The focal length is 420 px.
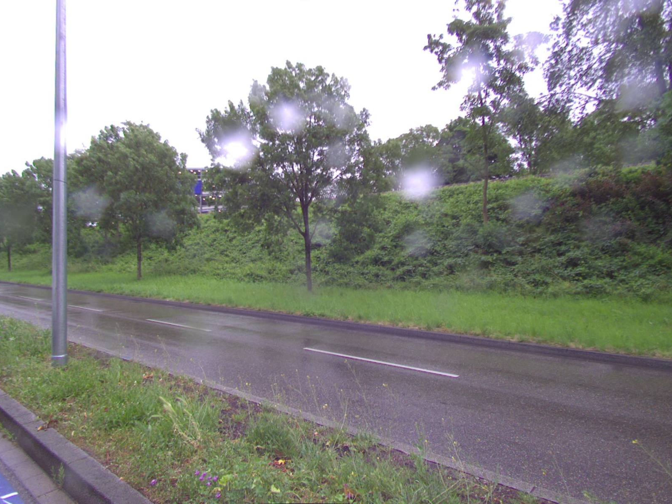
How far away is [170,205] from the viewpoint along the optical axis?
24.7 meters

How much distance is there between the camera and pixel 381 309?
11.8 metres

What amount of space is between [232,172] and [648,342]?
12286 mm

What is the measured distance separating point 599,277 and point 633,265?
1.46 meters

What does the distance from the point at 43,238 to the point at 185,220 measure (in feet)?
53.5

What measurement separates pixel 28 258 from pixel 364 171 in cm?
5814

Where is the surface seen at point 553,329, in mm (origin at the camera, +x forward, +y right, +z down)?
(9086, 4521, 1562)

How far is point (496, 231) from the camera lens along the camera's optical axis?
18781 mm

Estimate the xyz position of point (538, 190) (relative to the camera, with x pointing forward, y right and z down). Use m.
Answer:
(21.88, 10.16, -2.99)

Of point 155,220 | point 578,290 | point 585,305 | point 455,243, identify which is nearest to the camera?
point 585,305

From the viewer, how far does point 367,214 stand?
49.0ft

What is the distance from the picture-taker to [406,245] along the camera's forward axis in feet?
71.8

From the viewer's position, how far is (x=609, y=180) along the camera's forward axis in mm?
19135

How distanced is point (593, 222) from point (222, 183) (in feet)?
50.1

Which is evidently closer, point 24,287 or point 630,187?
point 630,187

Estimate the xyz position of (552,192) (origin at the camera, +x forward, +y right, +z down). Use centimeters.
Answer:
(2180, 1077, -287)

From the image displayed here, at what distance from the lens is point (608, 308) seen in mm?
11664

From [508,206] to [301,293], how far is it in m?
12.2

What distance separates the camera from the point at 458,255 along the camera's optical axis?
763 inches

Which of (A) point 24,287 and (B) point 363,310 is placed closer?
(B) point 363,310

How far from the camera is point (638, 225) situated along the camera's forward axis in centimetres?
1567

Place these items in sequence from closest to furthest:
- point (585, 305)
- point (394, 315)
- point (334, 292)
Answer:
point (394, 315) → point (585, 305) → point (334, 292)

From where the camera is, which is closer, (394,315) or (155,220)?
(394,315)
